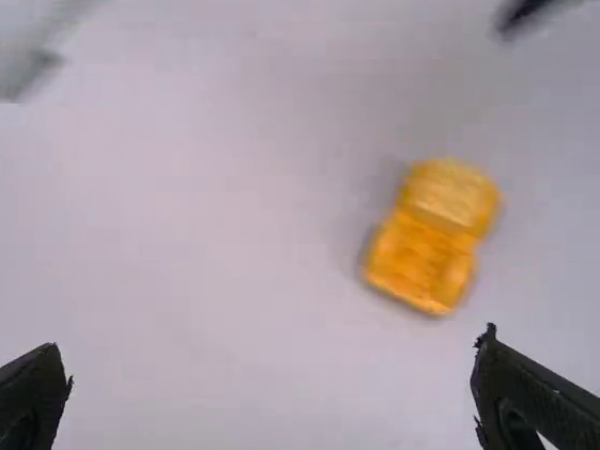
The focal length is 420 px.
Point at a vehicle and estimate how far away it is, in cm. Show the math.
Location: (433, 236)
Edges: (400, 300), (468, 165)
Apparent size = sqrt((468 - 400)^2 + (300 - 165)^2) = 151 px
Actual size ≈ 9.3 cm
Depth = focal length * actual size / apparent size = 420 * 9.3 / 151 = 25.9 cm
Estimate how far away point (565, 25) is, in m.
0.35
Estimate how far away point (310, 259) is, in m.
0.28
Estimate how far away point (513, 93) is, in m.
0.32
